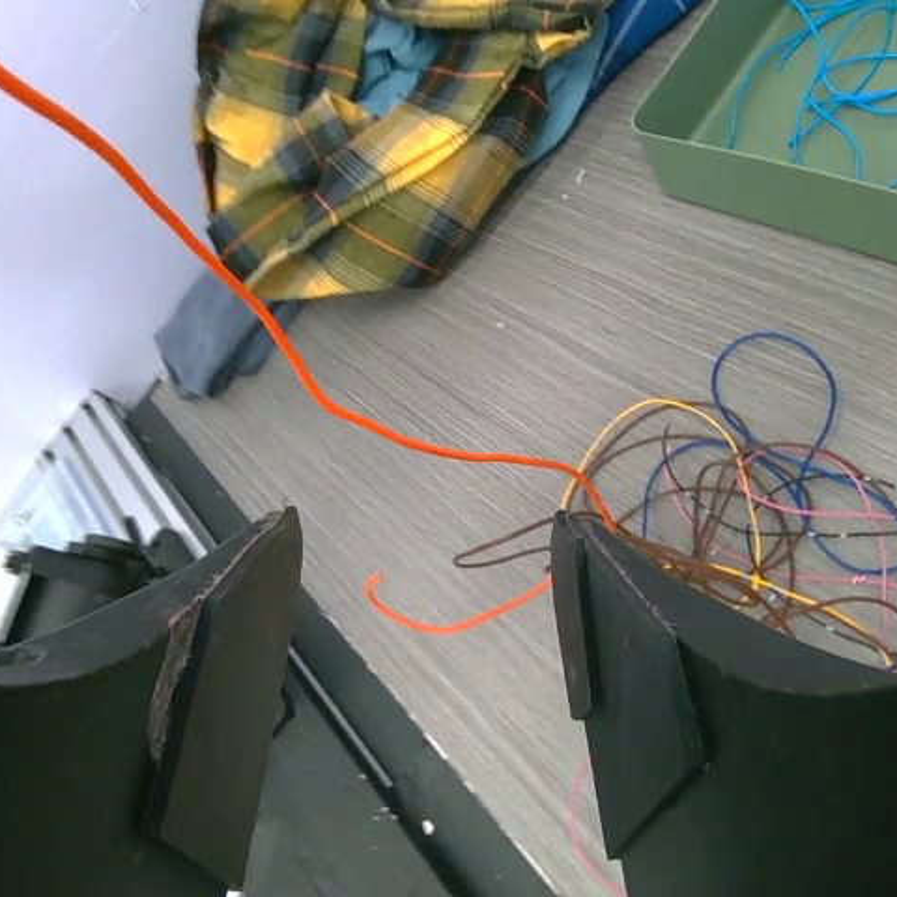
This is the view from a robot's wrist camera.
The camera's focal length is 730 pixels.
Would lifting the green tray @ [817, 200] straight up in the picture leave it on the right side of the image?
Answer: Yes
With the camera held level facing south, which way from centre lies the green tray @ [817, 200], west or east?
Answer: West
